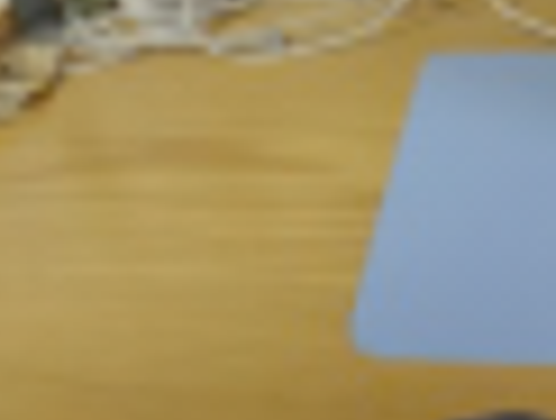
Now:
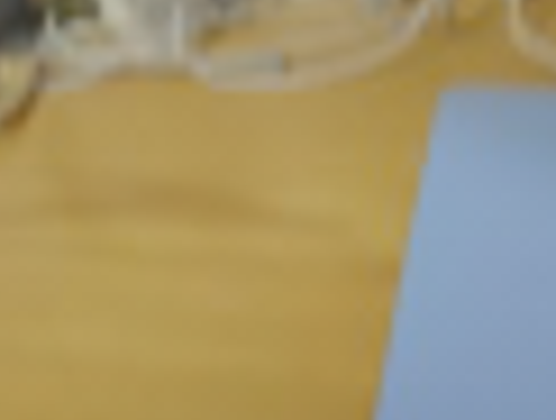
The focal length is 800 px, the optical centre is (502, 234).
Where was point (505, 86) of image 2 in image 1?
[485, 50]
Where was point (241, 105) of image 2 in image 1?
[246, 75]
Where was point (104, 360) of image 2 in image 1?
[116, 283]
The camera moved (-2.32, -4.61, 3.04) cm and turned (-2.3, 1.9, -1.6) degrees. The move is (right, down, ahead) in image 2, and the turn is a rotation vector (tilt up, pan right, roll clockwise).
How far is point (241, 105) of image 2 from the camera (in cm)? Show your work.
Match in image 1: (246, 75)
Lens distortion: too large to triangulate
Depth by eye ≈ 39.9 cm
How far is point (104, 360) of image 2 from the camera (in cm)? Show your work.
Match in image 1: (116, 283)
Lens distortion: too large to triangulate
Depth by eye ≈ 28.5 cm
